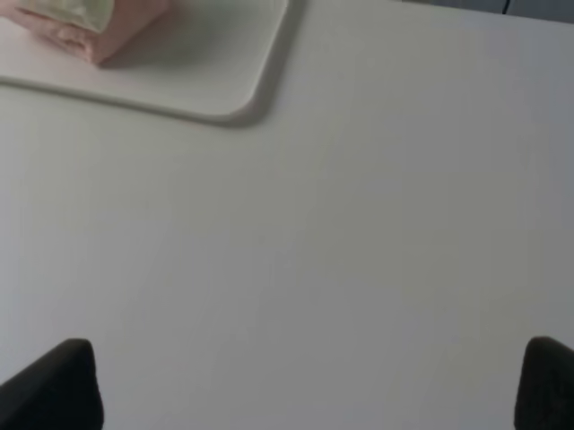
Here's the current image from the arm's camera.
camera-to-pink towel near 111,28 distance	20.5 inches
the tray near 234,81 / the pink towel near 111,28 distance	4.9 inches
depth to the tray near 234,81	20.6 inches
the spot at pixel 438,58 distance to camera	21.4 inches
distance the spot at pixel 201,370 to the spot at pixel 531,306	9.5 inches
